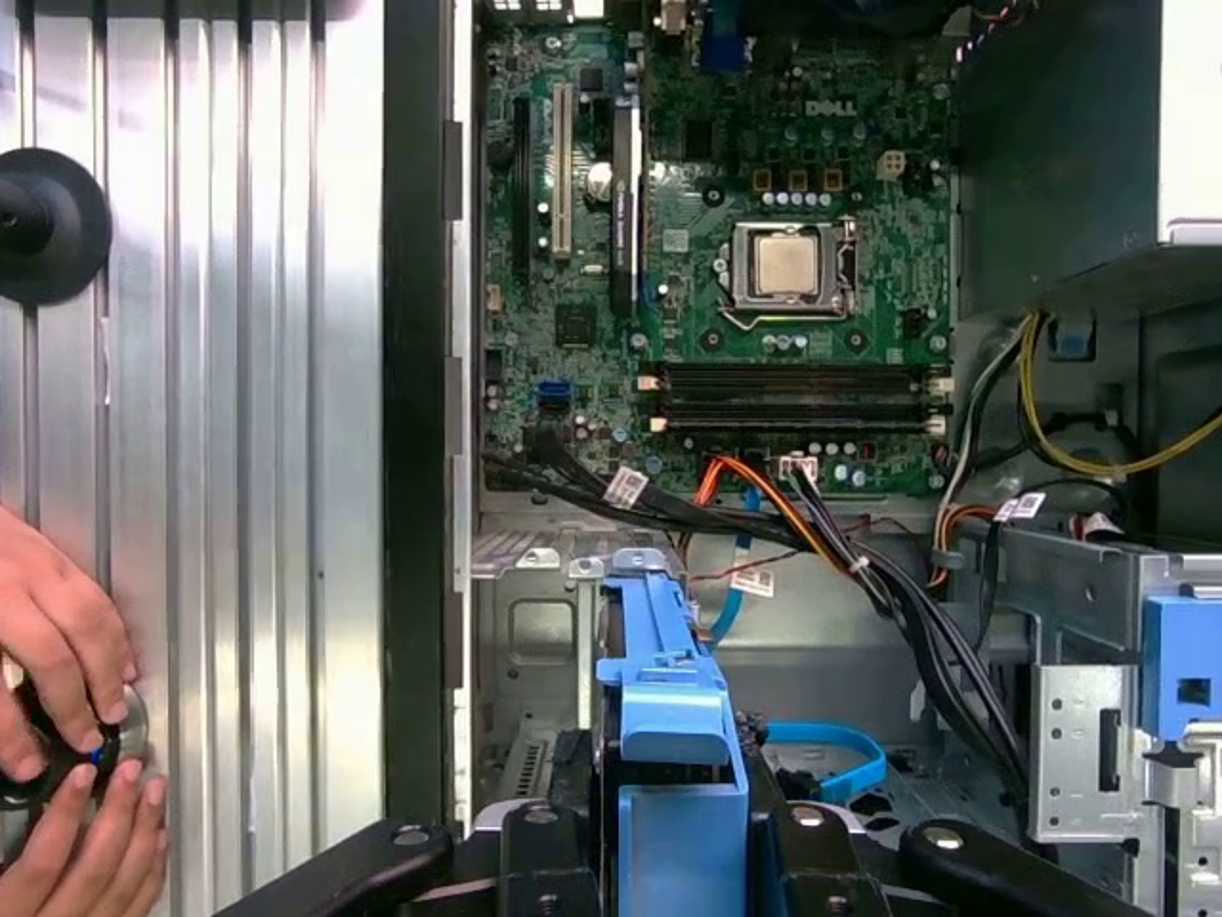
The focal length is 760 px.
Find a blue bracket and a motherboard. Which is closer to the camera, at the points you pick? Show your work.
Blue bracket: at (680, 830), depth: about 12.1 cm
Motherboard: at (718, 224), depth: about 39.2 cm
Comparison: 12.1 < 39.2
Closer: blue bracket
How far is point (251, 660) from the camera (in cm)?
42.2
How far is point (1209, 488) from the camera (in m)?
0.353
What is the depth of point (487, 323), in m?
0.393
